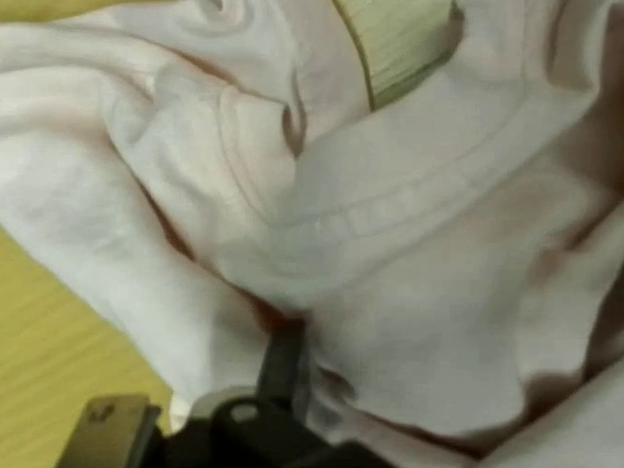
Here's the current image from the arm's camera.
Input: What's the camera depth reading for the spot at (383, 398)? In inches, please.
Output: roughly 6.7 inches
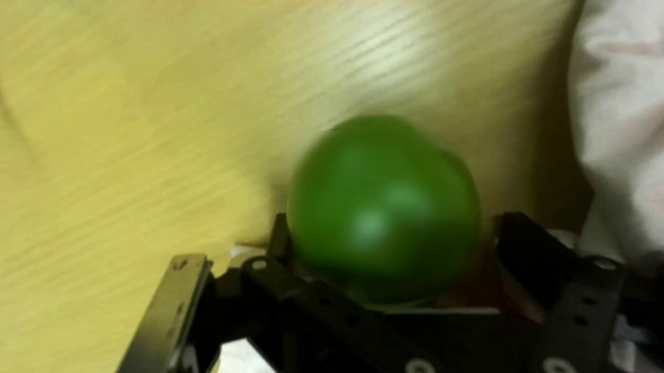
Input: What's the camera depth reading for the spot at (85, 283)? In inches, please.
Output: roughly 8.6 inches
